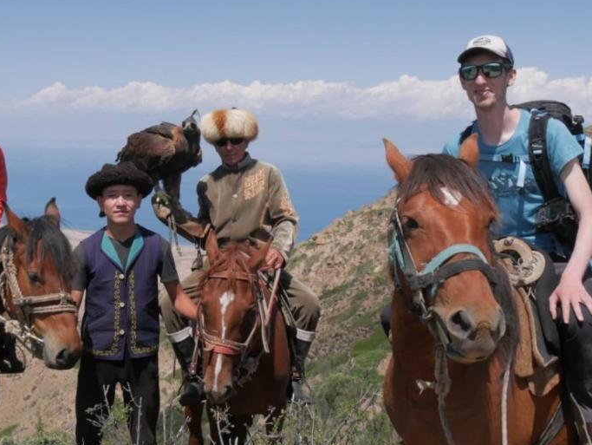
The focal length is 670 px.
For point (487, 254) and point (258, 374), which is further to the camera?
point (258, 374)

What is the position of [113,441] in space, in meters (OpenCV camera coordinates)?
(-1.01, 1.20, 3.72)

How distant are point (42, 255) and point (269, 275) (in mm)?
1925

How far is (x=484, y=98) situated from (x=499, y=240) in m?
0.79

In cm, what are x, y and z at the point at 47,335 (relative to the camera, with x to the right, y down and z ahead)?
(-166, 76, 442)

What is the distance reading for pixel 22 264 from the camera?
4.73 metres

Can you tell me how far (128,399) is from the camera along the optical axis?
197 inches

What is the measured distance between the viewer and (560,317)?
3818 mm

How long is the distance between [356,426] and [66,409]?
32990 millimetres

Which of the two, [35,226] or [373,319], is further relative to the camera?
[373,319]

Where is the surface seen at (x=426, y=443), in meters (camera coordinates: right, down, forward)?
(0.67, 1.15, 3.75)

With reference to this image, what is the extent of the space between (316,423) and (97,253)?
1922 mm

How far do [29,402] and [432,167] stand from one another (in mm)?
39858

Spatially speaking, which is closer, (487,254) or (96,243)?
(487,254)

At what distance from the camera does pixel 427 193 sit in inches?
119

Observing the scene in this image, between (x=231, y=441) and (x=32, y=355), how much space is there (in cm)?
165

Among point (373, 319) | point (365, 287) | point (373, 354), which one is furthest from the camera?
point (365, 287)

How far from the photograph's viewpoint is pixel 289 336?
6.14 metres

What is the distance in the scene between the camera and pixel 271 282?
18.7ft

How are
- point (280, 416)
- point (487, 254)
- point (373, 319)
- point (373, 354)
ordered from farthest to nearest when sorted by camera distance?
point (373, 319) > point (373, 354) > point (280, 416) > point (487, 254)

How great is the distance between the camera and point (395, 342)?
3603 millimetres

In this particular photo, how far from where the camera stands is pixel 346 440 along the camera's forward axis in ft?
14.4

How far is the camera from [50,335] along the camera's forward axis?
440cm
